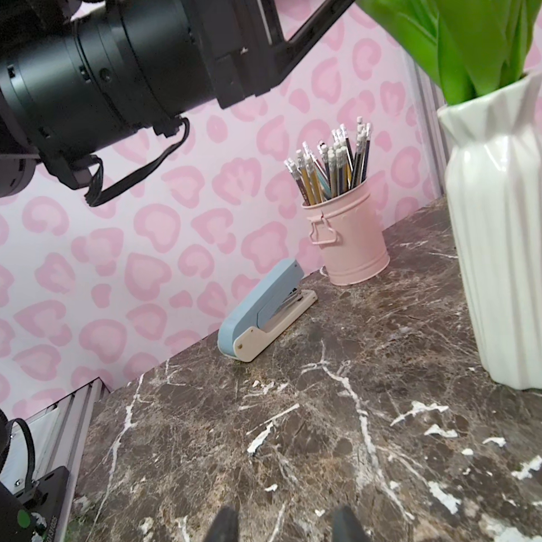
- In a NumPy image array indexed as img[row, col] with row 0 at the top, is the row index of the blue stapler larger than that of the white ribbed vase? Format: JSON
- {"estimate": "yes"}
- Judging sizes from this photo as if everything were the same distance away, would you overestimate or underestimate the size of the blue stapler relative to the white ribbed vase? Format: JSON
- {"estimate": "underestimate"}
- If the image were flipped so that up becomes down, which side of the white ribbed vase would the blue stapler be on, left or right? Format: JSON
- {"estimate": "left"}
- Pulled directly away from the camera, would the blue stapler lead the way ahead of the white ribbed vase? Format: JSON
- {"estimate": "yes"}
- For an observer opposite the camera and looking at it, does the blue stapler appear to the right of the white ribbed vase? Format: JSON
- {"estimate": "yes"}
- With y measured upward from the image's bottom edge, which of the white ribbed vase or the blue stapler comes first when sorting by y ascending? Format: JSON
- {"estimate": "the blue stapler"}
